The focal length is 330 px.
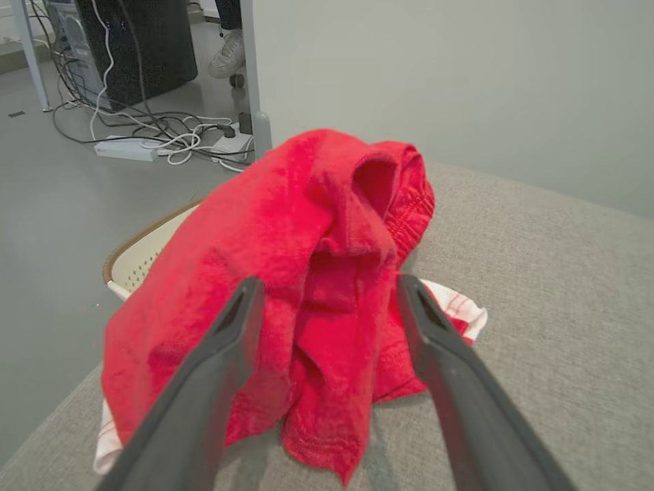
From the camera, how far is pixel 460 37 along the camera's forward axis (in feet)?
1.70

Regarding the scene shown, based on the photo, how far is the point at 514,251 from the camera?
237 millimetres

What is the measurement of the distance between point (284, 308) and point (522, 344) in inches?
5.68

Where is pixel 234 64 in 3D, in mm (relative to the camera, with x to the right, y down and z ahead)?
(-409, -796, 1507)

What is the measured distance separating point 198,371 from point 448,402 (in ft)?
0.17

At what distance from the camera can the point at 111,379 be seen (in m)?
0.15

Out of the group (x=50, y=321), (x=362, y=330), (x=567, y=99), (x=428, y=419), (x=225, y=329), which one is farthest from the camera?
(x=50, y=321)

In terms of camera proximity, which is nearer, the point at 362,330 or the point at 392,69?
the point at 362,330

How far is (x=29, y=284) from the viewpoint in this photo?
743 mm

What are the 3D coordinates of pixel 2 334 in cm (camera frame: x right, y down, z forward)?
(-64.4, 17.5, 64.5)

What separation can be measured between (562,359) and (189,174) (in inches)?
44.13

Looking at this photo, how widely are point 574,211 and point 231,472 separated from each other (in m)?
0.33

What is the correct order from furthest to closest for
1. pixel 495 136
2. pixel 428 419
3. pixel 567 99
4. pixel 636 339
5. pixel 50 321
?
pixel 50 321, pixel 495 136, pixel 567 99, pixel 636 339, pixel 428 419

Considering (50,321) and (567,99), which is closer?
(567,99)

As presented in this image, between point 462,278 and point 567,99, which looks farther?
point 567,99

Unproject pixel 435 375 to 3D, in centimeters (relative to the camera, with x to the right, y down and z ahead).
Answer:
(2.4, 2.9, 7.2)

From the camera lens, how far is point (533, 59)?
0.49m

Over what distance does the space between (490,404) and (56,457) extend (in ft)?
0.65

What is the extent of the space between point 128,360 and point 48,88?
6.283 ft

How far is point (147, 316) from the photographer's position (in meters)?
0.14

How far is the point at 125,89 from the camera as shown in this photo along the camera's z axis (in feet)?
4.52

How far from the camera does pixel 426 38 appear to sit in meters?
0.54

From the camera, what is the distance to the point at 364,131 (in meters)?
0.68
